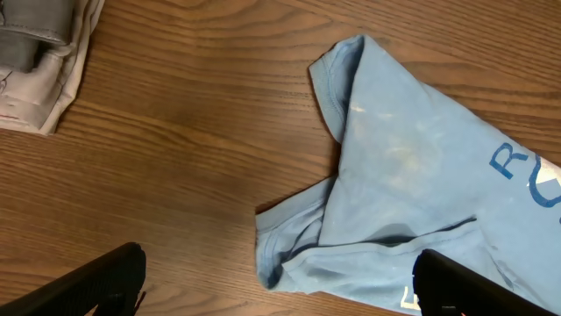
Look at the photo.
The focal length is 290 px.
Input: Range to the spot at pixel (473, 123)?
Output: Maybe 0.250 m.
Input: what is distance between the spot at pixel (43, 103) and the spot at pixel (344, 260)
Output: 0.278 m
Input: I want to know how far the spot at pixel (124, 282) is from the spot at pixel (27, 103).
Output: Estimated: 0.194 m.
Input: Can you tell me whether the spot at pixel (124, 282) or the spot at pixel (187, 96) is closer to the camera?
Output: It looks like the spot at pixel (124, 282) is nearer.
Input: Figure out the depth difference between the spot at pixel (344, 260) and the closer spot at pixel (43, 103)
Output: I'd say 0.058 m.
